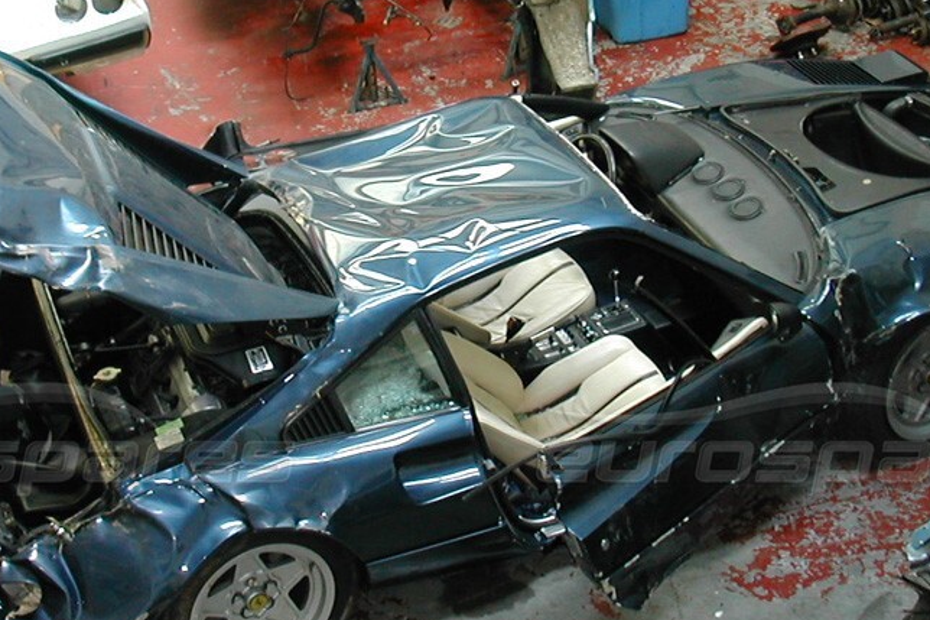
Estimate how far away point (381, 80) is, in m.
6.574
